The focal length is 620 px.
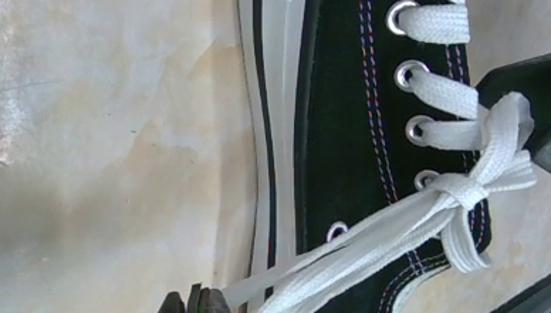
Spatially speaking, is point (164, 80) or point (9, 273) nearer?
point (9, 273)

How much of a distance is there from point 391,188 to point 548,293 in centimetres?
38.8

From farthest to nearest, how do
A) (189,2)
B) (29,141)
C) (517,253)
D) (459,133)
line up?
(517,253) > (459,133) > (189,2) > (29,141)

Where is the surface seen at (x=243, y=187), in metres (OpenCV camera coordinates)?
(-0.011, 0.010, 0.207)

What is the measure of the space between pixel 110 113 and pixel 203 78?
0.033 meters

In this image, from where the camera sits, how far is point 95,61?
6.00 inches

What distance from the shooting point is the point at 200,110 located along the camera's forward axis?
0.602ft

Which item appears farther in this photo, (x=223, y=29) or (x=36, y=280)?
(x=223, y=29)

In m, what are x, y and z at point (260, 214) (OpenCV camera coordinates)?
(-0.006, 0.020, 0.212)

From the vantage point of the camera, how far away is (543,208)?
45.0 centimetres

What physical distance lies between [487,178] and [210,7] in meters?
0.096

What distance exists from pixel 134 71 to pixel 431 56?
0.279 feet

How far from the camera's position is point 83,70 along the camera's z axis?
0.150 metres

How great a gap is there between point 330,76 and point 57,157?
7.9cm

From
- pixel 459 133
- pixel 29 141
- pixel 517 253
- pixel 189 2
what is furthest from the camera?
pixel 517 253

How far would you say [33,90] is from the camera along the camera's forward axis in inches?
5.57

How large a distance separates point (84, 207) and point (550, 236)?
0.414 metres

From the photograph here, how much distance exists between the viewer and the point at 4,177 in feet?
0.462

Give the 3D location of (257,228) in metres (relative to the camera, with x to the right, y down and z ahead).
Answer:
(-0.007, 0.025, 0.215)

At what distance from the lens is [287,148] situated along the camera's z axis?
18.6 centimetres

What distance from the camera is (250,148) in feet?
0.670

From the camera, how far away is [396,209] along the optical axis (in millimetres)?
181

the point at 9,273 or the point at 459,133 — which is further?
the point at 459,133
